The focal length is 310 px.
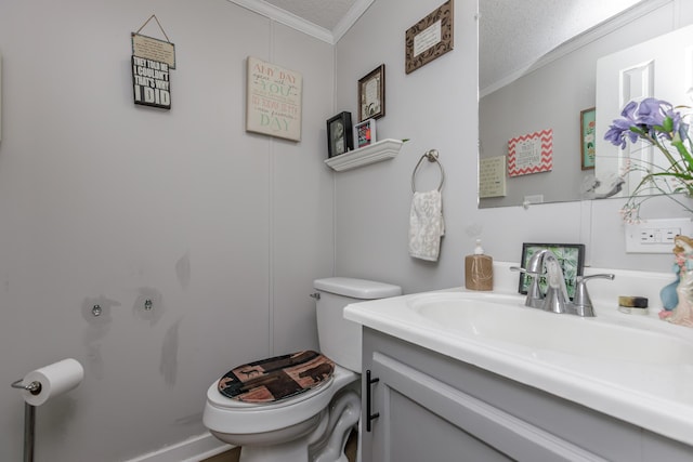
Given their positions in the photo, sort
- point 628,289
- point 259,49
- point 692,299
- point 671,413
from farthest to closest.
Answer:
point 259,49 → point 628,289 → point 692,299 → point 671,413

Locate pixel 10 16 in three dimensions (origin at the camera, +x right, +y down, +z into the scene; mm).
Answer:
(-1200, -765, 1120)

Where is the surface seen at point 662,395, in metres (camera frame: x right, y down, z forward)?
(0.36, 0.19, 0.36)

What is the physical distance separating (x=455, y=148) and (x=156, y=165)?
4.12ft

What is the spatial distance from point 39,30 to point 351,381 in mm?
1799

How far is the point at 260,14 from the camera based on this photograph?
1627mm

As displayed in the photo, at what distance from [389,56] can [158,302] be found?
154cm

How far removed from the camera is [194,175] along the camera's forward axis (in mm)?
1458

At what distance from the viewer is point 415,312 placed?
0.76 meters

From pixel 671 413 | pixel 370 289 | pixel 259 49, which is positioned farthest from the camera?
pixel 259 49

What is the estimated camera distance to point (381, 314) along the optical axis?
724mm

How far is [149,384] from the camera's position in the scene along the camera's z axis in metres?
1.35

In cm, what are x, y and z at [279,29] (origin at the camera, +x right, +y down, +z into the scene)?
(-36, -108, 169)

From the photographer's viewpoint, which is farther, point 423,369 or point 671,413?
point 423,369

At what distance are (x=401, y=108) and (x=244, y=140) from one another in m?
0.79

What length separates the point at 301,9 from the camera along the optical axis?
1667 millimetres

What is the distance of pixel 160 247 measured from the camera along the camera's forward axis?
138 centimetres

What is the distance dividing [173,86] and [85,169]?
51 centimetres

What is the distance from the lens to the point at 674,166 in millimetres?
675

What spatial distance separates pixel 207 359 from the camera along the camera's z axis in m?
1.48

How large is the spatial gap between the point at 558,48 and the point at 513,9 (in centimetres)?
23

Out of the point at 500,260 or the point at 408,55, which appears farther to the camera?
the point at 408,55

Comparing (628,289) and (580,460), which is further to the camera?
(628,289)
